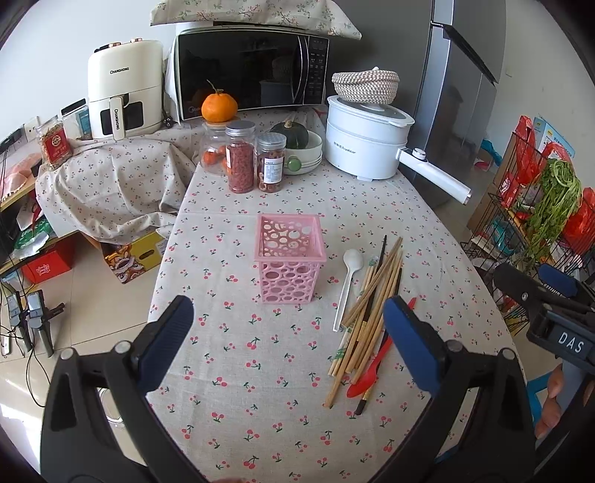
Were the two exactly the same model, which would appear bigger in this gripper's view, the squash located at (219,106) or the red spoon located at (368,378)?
the red spoon

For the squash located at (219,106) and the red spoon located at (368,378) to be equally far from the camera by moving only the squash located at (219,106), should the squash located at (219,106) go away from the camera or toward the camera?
toward the camera

